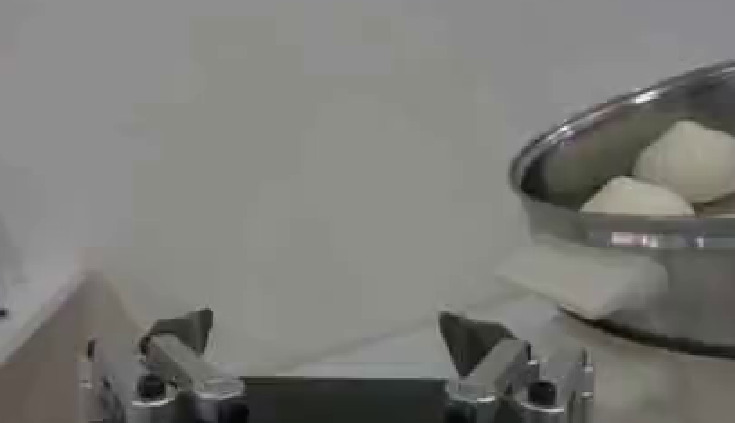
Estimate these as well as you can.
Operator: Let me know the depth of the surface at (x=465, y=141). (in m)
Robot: 0.678 m.
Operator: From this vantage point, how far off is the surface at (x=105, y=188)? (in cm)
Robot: 67.0 cm.
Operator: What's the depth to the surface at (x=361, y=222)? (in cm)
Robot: 69.9 cm.
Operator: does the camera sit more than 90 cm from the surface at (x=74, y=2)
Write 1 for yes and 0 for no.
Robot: 0
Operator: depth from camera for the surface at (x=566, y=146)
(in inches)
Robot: 19.3 in.
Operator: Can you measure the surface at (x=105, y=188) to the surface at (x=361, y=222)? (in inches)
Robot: 12.0 in.
